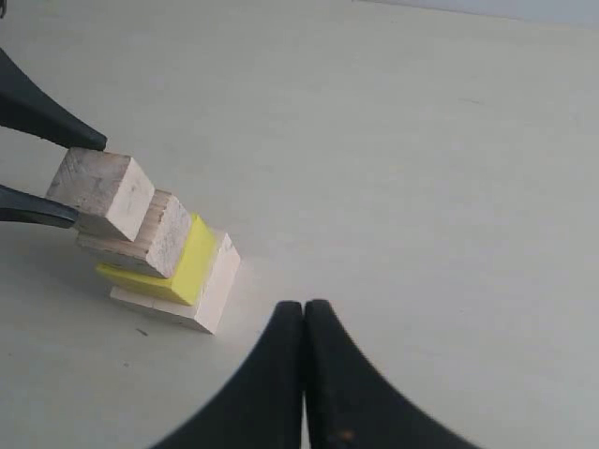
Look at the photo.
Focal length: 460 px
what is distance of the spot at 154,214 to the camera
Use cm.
The spot at 154,214 sits about 30.4 cm away.
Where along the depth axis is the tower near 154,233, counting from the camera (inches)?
11.8 in from the camera.
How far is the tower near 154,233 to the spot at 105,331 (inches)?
roughly 8.5 in
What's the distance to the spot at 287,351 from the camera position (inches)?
Around 3.6 in.
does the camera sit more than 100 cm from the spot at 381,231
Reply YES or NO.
NO
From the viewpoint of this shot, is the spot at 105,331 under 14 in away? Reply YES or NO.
NO
